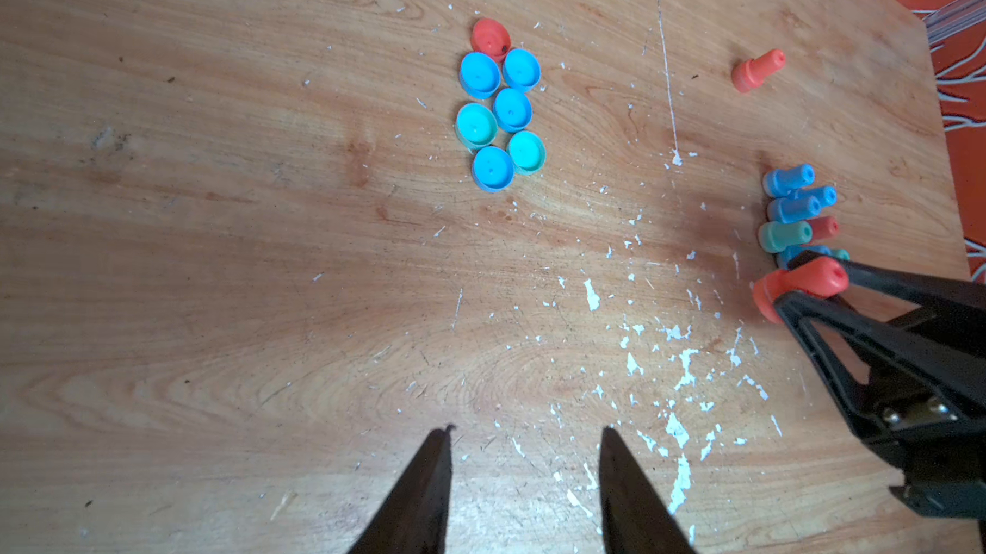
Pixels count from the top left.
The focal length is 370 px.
Please identify whether the orange cap at x=821, y=278 or the small red cap at x=491, y=40 is closer to the gripper's fingertips.
[A] the orange cap
[B] the small red cap
Answer: [A]
Is the blue cap at x=480, y=74 within 10 in of the gripper's fingertips by straight-line distance?
[A] No
[B] Yes
Answer: [B]
